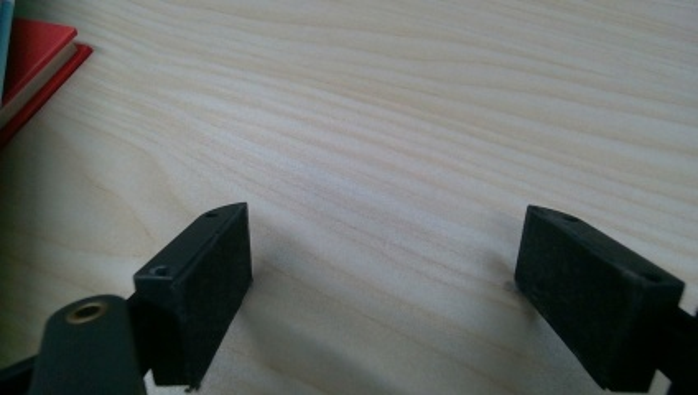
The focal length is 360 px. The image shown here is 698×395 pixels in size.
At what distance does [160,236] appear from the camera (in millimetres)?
108

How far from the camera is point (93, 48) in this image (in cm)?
15.1

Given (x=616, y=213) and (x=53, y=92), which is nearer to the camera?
(x=616, y=213)

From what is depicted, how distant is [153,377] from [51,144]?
10.6 centimetres

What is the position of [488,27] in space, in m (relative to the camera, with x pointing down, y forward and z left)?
(-0.076, 0.157, -0.062)

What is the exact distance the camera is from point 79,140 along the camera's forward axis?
4.96 inches

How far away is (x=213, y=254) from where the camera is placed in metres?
0.070

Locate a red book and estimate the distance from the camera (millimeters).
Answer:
[32, 56], 133 millimeters

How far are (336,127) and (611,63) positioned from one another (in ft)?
0.385

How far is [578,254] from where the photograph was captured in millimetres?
69

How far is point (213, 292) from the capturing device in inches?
2.77

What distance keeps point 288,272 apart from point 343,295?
0.017 m

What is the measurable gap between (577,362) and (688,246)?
0.176ft

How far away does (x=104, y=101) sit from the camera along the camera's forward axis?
136 mm

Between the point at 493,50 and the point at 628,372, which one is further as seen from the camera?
the point at 493,50

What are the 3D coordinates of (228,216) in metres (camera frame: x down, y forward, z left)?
(0.004, 0.080, 0.027)

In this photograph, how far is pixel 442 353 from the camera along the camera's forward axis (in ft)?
0.299

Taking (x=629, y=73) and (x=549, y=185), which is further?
(x=629, y=73)
